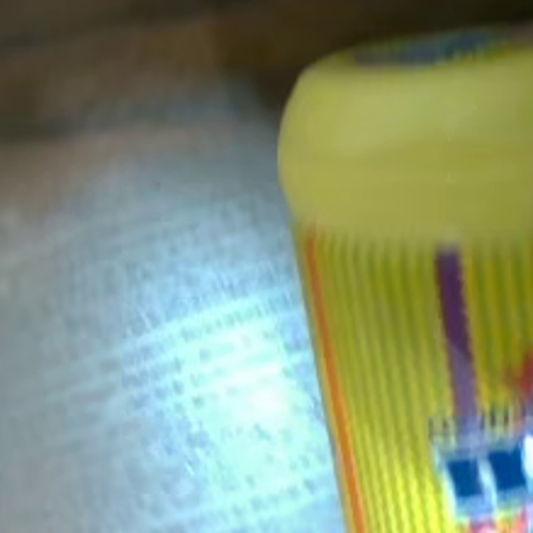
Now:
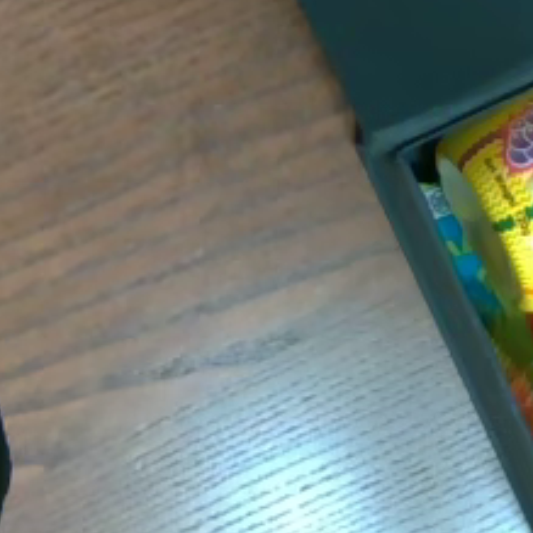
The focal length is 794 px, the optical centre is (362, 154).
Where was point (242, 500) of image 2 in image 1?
[184, 358]
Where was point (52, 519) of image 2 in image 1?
out of view
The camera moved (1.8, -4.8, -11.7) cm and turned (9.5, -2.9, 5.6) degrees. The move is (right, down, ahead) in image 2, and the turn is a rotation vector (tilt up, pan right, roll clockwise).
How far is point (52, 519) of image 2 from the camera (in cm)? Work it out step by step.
Same point in image 1: out of view, so can't triangulate
Depth ≈ 25.7 cm
